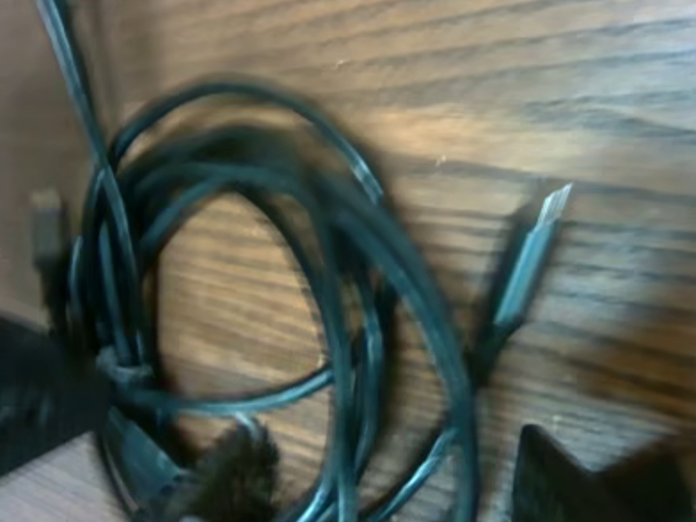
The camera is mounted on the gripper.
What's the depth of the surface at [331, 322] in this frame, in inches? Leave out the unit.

5.4

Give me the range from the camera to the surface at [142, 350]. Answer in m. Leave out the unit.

0.179

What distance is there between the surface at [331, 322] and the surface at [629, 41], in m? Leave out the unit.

0.088

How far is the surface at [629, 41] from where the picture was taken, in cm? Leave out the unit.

10.6

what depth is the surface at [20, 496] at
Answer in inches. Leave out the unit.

8.8

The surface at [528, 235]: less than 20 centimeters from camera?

Yes.

